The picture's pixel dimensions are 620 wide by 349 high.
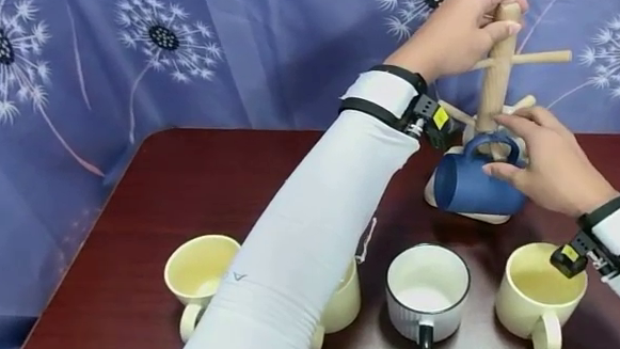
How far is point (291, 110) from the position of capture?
78.1cm

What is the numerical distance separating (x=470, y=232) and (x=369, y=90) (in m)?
0.321

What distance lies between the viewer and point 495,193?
571 millimetres

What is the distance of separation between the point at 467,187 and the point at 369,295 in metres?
0.181

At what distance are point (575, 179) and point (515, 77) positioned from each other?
305 millimetres

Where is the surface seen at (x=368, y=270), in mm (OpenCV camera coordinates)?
(71, 130, 618)

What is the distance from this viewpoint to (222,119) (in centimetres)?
81.2

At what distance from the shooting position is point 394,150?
15.87 inches

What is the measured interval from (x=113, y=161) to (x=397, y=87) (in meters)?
0.553

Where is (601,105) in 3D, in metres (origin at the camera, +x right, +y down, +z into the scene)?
(0.415, -0.110, 0.670)

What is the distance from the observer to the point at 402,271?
20.49 inches

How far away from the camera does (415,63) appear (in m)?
0.414

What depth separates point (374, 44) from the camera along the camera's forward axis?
25.66 inches

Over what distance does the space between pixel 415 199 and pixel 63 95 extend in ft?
1.493

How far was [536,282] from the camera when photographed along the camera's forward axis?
1.711 ft

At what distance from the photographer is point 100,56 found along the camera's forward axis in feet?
2.366

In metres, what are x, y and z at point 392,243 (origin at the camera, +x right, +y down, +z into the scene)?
(0.103, 0.095, 0.626)
